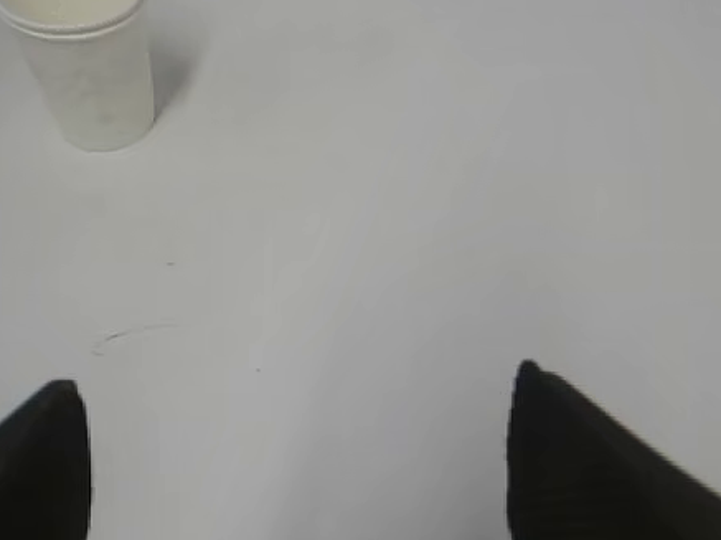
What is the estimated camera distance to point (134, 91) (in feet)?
1.314

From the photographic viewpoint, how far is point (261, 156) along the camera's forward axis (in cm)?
42.8

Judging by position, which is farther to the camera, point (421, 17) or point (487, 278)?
point (421, 17)

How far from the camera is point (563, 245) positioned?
1.323 ft

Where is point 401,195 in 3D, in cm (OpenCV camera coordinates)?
(2.1, -3.8, 41.7)

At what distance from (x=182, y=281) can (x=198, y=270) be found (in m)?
0.010

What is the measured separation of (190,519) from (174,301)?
0.103 metres

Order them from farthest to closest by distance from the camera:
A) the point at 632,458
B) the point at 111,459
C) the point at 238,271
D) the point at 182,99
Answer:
the point at 182,99 > the point at 238,271 > the point at 111,459 > the point at 632,458

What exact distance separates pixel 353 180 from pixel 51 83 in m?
0.157

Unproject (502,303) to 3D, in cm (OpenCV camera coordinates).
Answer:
(6.6, 1.5, 38.2)

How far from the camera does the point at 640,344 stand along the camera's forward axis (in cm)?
37.3

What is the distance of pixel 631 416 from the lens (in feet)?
1.156

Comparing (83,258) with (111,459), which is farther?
(83,258)

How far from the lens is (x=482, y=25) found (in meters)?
0.497

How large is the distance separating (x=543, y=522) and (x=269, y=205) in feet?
1.034

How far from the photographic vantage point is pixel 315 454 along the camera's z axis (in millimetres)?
335

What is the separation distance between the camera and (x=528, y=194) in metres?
0.421

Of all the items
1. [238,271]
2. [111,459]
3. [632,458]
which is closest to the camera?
[632,458]

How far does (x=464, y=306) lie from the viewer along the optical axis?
380 millimetres

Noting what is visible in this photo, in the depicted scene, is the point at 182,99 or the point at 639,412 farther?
the point at 182,99

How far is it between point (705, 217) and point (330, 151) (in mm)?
191

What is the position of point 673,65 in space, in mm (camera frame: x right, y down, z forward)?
(180, -118, 482)

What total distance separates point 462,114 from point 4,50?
10.69 inches
